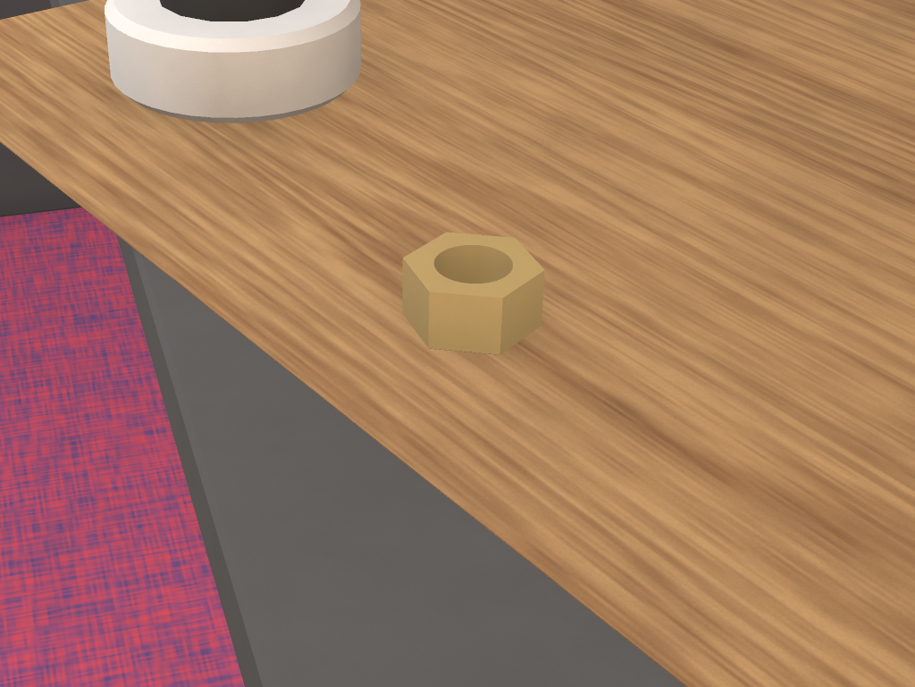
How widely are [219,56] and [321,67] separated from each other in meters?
0.042

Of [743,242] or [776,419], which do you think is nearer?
[776,419]

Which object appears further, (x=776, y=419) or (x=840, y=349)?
(x=840, y=349)

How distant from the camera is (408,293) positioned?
1.627ft

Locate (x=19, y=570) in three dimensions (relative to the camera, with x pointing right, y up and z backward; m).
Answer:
(-0.407, -0.210, -1.474)

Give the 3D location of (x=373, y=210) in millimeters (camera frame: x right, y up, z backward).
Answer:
(-30, 47, -566)

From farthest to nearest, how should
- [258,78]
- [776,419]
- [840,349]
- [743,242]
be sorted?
[258,78] → [743,242] → [840,349] → [776,419]

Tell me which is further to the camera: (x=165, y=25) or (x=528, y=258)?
(x=165, y=25)

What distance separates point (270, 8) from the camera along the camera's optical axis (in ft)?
2.051

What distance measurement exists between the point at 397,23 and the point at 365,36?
21 millimetres

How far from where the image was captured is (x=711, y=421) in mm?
459

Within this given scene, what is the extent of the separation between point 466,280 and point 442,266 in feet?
0.038

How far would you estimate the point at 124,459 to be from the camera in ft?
5.329

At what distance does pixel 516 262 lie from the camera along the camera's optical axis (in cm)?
49.4

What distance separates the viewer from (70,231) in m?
2.034

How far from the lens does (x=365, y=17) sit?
727 mm

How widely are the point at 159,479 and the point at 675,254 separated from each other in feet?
3.709

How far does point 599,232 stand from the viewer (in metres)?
0.556

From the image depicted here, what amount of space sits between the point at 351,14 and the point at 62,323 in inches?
50.37

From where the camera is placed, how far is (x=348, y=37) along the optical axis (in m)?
0.637

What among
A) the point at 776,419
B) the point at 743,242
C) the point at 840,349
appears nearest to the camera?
the point at 776,419

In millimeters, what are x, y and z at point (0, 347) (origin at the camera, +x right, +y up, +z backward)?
(-517, -5, -1797)

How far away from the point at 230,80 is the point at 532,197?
12.9cm
